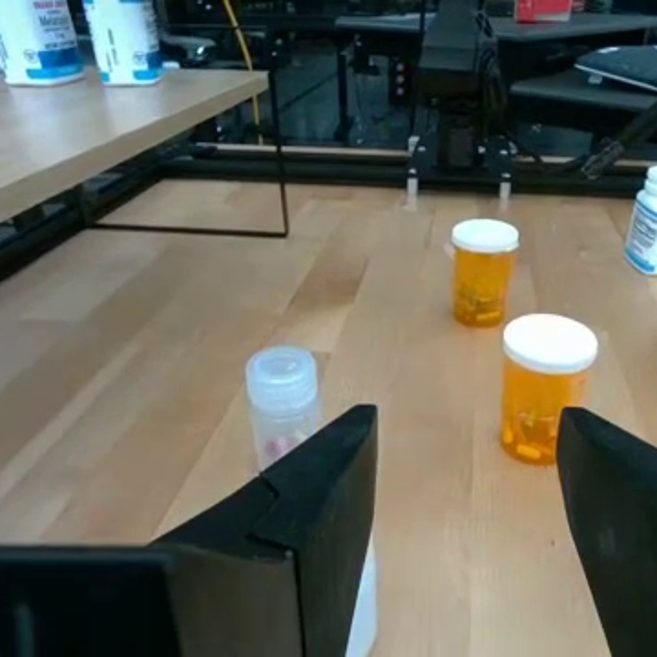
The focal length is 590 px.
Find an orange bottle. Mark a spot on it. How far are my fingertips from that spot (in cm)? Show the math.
Where the fingertips would meet: at (472, 437), depth ≈ 11.0 cm
Orange bottle: at (550, 387), depth ≈ 28.2 cm
Ahead = object depth - fingertip depth = 28.2 - 11.0 = 17.2 cm
Right of the fingertips ≈ 5.3 cm
Down from the fingertips ≈ 0.6 cm
Distance = √(ahead² + right² + down²) = √(17.2² + 5.3² + 0.6²) = 18.0 cm
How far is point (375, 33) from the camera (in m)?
1.191
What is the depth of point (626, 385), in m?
0.371
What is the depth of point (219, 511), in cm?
6.7
